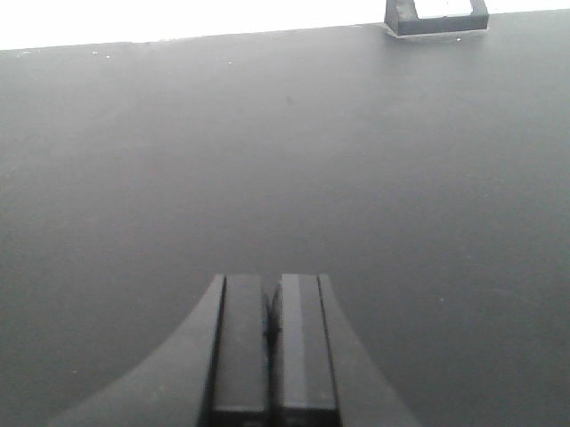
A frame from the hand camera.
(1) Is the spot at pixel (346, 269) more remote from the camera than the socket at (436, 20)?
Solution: no
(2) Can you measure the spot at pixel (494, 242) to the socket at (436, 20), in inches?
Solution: About 22.8 inches, straight-line.
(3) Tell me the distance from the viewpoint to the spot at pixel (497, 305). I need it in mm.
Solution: Roughly 272 millimetres.
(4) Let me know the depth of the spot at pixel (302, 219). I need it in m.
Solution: It's roughly 0.360 metres from the lens.
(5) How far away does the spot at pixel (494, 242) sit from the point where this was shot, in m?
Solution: Around 0.319 metres.
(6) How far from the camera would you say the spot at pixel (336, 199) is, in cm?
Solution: The camera is 37.0 centimetres from the spot at pixel (336, 199).
